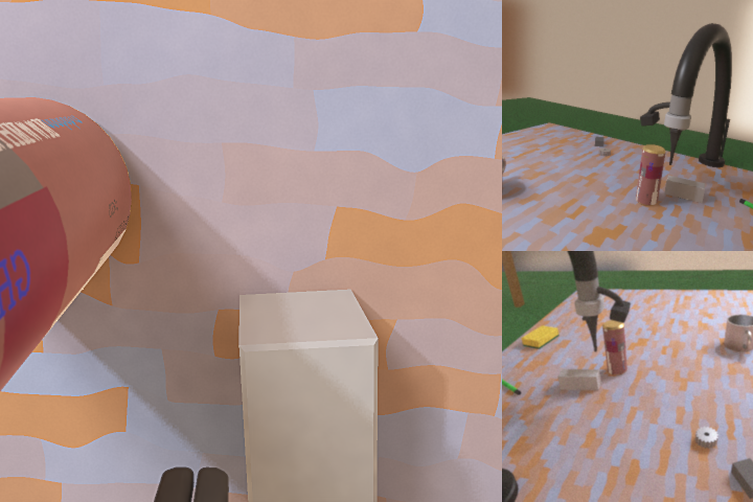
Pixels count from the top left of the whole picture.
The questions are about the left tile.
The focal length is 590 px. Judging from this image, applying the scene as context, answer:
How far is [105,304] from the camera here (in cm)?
18.3

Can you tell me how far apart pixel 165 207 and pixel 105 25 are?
0.172 feet

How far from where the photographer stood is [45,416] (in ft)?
0.633

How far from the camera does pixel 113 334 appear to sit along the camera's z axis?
0.186 metres

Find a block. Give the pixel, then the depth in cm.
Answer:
[309,397], 14.8 cm

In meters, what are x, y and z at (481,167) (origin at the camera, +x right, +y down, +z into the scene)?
(0.068, -0.024, 0.174)

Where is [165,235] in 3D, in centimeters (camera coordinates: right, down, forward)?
(-2.6, -0.5, 17.8)

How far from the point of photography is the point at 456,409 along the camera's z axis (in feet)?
0.639

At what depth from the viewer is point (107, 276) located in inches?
7.13

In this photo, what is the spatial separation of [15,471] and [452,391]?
147 millimetres

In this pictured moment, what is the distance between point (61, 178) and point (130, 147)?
0.060 metres

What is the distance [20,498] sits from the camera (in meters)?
0.201

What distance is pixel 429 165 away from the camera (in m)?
0.174

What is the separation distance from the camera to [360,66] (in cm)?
16.6
